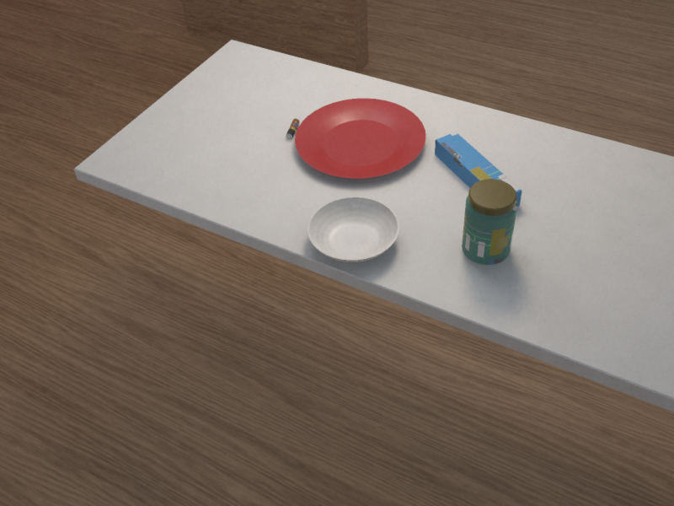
Q1. Estimate depth: the plate @ (360, 137).
A1. ~145 cm

Q2. How far away does the box @ (468, 162) sit from the point where this was shot?
A2. ~133 cm

Q3. how far away is the jar @ (489, 221) from the camera in this shot
A3. ~113 cm

Q4. How far is the bowl @ (353, 228) from me, looking through this camera?
A4. ~128 cm

Q5. Of pixel (393, 128) and pixel (354, 244), which is a longer way from the camera?
A5. pixel (393, 128)

